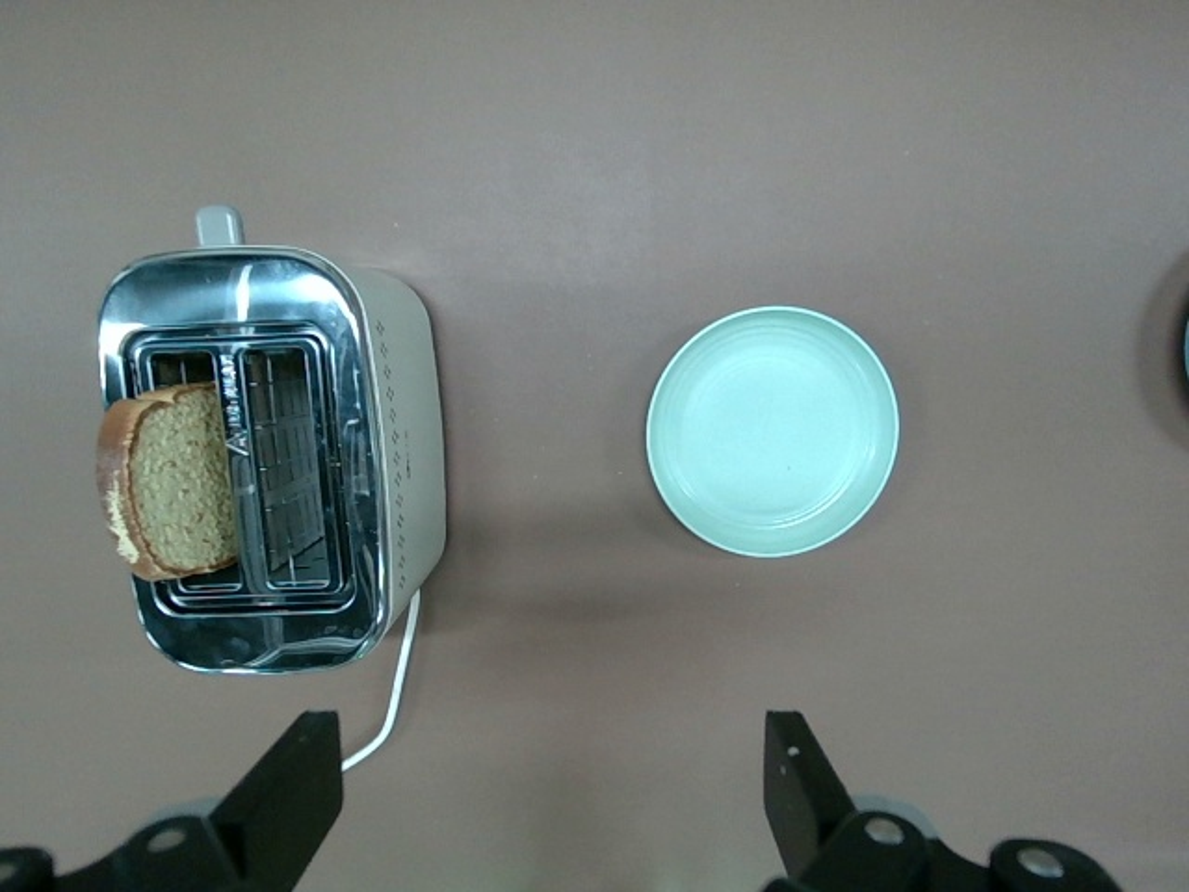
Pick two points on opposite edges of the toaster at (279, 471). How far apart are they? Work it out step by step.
Actual size ≈ 24.5 cm
Edges: (252, 246), (304, 669)
Size in the image = √((304 - 252)² + (669 - 246)²) = 426 px
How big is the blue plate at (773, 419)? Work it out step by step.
Actual size ≈ 19.9 cm
Edges: (647, 432), (898, 432)
Size in the image = 898 - 647 = 251 px
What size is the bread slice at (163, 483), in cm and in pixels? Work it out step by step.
Actual size ≈ 10.0 cm
Edges: (152, 392), (176, 576)
Size in the image = √((176 - 152)² + (576 - 392)²) = 186 px
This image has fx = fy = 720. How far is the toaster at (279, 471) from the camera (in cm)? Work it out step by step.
Distance from the camera = focal length × actual size / size in the image = 720 × 24.5 / 426 = 41.4 cm
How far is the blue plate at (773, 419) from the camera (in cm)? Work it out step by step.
Distance from the camera = focal length × actual size / size in the image = 720 × 19.9 / 251 = 57.1 cm
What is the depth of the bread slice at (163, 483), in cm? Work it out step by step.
Distance from the camera = focal length × actual size / size in the image = 720 × 10.0 / 186 = 38.7 cm
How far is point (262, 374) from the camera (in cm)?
40.9
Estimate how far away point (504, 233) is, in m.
0.564
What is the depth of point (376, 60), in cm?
54.3
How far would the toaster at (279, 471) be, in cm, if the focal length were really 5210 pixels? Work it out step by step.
Distance from the camera = focal length × actual size / size in the image = 5210 × 24.5 / 426 = 299.6 cm
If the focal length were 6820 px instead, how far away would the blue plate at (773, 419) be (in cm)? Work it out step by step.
Distance from the camera = focal length × actual size / size in the image = 6820 × 19.9 / 251 = 540.7 cm
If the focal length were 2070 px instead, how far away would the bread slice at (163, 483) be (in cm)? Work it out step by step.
Distance from the camera = focal length × actual size / size in the image = 2070 × 10.0 / 186 = 111.3 cm
